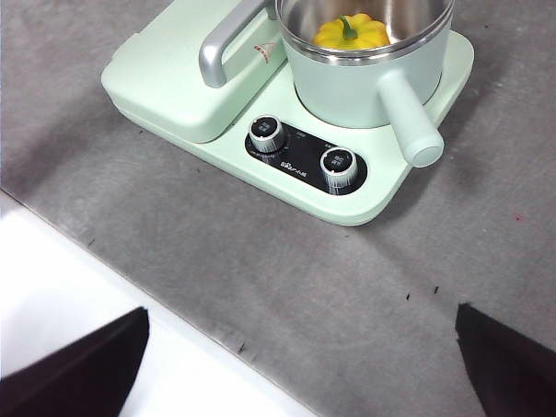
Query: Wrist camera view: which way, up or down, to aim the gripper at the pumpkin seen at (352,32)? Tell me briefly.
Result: The answer is up.
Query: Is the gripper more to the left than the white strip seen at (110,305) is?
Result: No
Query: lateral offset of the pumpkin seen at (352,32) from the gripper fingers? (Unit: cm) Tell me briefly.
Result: Maybe 4.7 cm right.
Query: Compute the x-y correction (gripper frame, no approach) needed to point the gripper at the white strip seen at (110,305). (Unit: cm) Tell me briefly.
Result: The gripper should go 19.6 cm left and 16.4 cm down.
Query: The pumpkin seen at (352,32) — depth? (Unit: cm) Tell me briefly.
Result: Estimated at 39.6 cm.
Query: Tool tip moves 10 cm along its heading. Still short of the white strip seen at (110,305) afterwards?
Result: Yes
